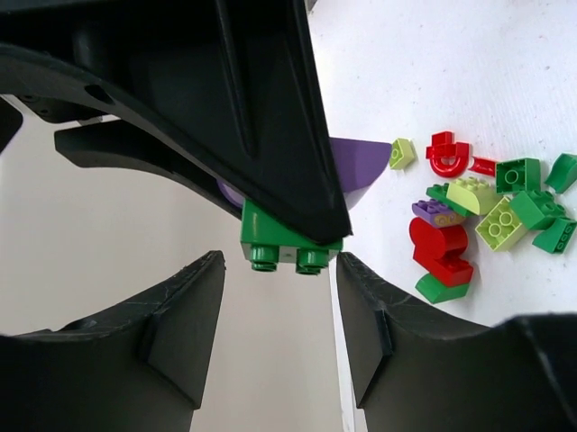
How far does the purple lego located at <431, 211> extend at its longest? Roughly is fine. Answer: approx. 48 mm
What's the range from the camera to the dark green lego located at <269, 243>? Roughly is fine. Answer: approx. 106 mm
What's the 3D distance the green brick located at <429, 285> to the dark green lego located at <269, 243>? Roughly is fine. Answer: approx. 345 mm
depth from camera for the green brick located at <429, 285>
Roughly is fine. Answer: approx. 402 mm
